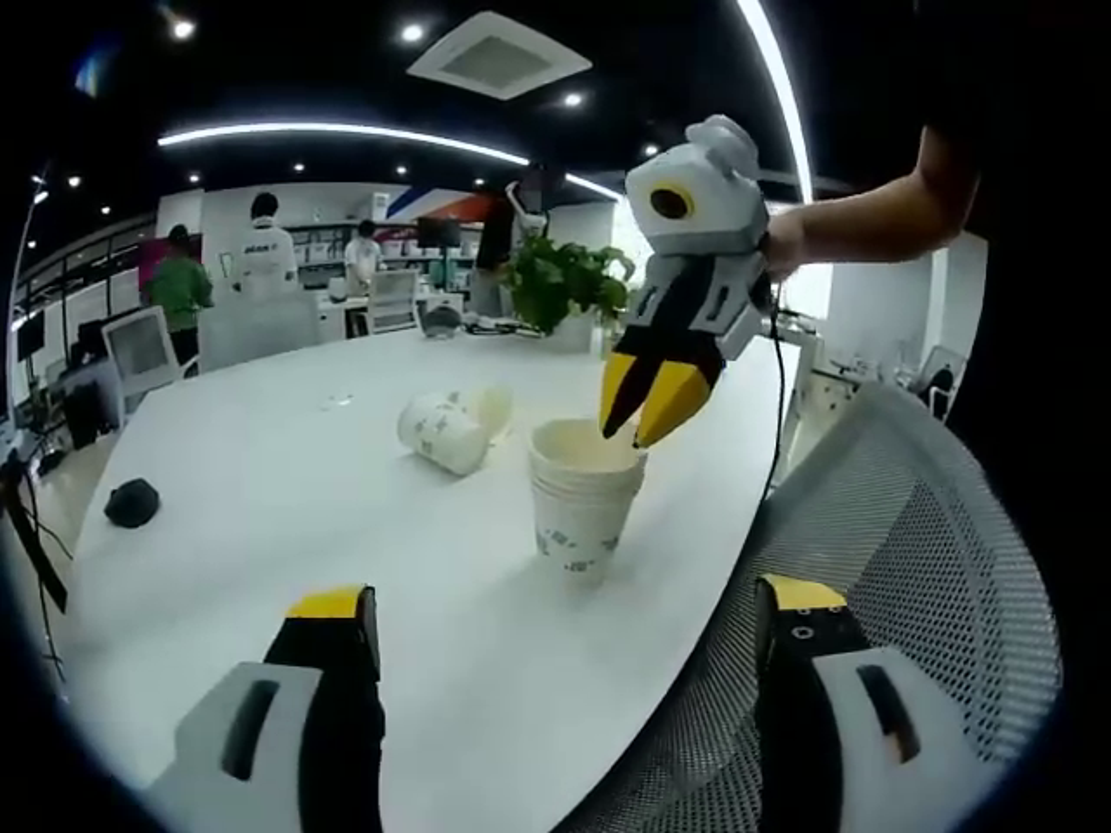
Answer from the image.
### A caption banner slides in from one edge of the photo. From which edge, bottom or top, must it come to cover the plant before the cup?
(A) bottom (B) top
B

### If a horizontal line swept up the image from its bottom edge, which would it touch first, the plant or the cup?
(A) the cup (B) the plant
A

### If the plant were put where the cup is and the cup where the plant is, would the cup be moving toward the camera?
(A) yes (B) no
B

